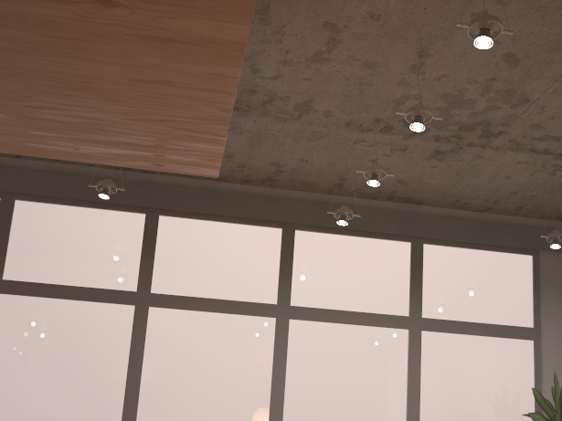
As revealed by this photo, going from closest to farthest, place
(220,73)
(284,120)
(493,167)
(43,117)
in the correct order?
(220,73) → (43,117) → (284,120) → (493,167)

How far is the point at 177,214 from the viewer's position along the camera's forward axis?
6046 millimetres

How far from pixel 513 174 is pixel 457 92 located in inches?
53.3

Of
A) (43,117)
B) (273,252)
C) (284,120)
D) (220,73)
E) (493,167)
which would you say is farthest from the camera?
(273,252)

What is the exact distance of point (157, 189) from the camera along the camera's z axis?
238 inches

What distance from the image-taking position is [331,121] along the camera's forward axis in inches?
196

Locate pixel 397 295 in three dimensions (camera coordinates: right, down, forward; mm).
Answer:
(895, 651, 6116)

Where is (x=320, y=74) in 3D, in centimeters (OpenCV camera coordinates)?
(22, -74, 440)

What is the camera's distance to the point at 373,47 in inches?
161

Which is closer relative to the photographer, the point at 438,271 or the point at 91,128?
the point at 91,128

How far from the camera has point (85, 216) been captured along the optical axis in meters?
5.95

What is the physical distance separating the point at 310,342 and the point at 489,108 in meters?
2.25

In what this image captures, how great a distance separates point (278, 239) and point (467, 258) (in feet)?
4.95

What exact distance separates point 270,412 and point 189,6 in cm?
389

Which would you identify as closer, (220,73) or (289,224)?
(220,73)

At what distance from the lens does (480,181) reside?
5765mm

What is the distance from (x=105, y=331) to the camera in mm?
5729

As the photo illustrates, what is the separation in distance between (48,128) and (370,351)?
3.35 metres

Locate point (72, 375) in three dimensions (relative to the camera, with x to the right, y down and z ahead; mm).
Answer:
(-1436, 1144, 5605)

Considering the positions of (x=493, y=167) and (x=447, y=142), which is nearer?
(x=447, y=142)

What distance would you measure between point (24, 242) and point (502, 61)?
356 centimetres

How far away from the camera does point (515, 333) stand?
6.16 m

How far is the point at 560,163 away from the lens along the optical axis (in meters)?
5.35
